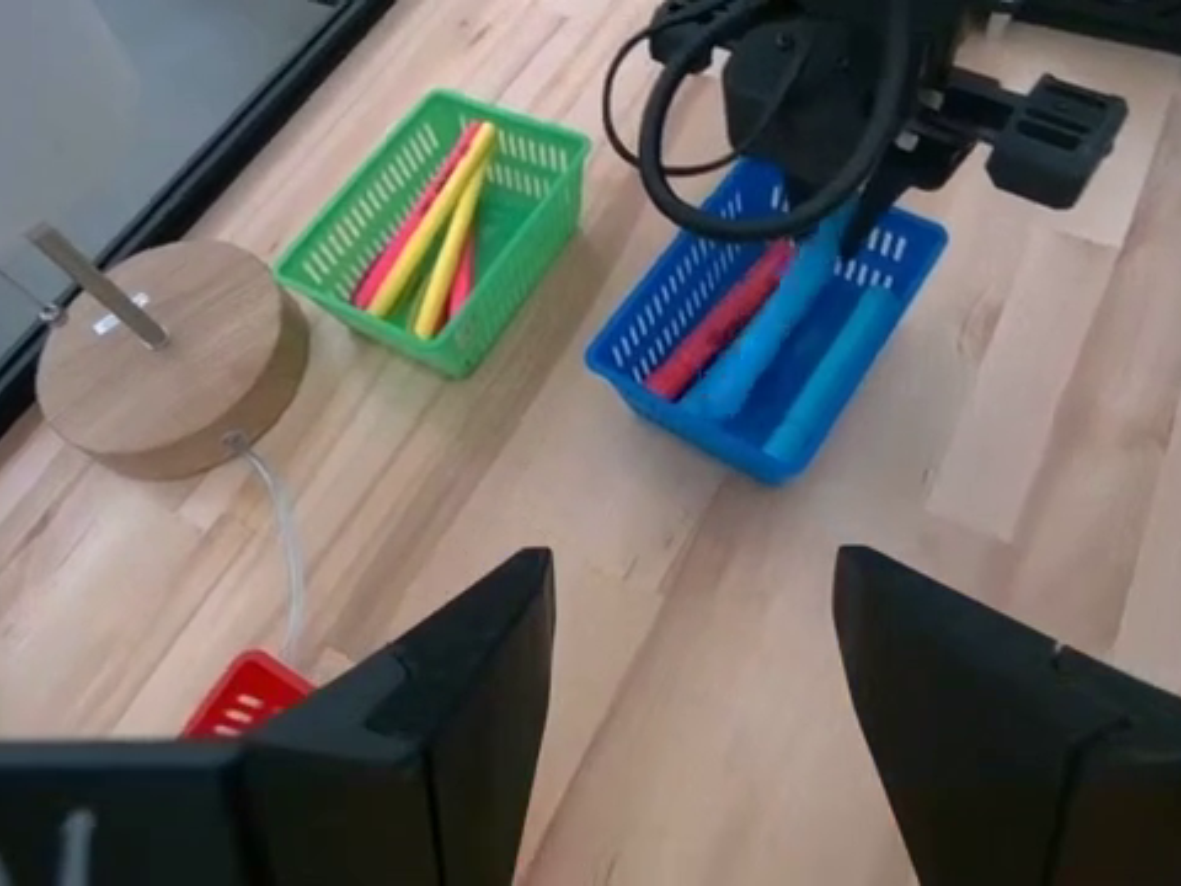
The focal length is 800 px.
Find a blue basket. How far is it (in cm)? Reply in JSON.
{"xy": [702, 267], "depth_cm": 42.0}
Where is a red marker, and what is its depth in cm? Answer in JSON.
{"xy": [707, 340], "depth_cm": 41.3}
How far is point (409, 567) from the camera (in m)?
0.394
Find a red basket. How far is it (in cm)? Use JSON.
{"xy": [259, 687], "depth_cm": 32.5}
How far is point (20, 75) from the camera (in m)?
0.266
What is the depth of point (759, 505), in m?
0.390
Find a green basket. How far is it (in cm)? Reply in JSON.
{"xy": [549, 148], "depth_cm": 44.9}
